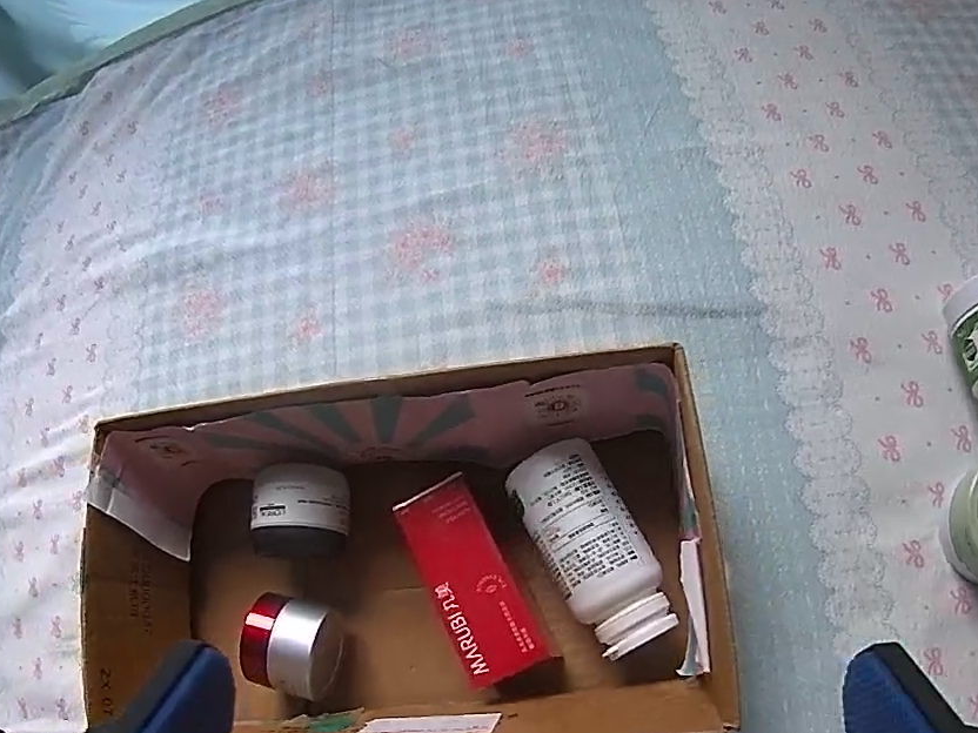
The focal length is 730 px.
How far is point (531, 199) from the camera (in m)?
0.448
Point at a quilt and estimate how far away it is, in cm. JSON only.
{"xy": [416, 169], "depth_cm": 47.3}
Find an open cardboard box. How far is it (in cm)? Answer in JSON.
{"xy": [709, 580], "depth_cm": 27.9}
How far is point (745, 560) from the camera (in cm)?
37.0
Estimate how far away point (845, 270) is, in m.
0.400
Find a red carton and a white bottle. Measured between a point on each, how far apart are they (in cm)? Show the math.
Red carton: pixel (488, 592), depth ~ 34.4 cm
White bottle: pixel (594, 546), depth ~ 33.5 cm
Offset across the image ~ 5.5 cm
Depth offset = 34.4 - 33.5 = 0.9 cm
Total distance = sqrt(offset across the image**2 + depth offset**2) = sqrt(5.5**2 + 0.9**2) = 5.6 cm
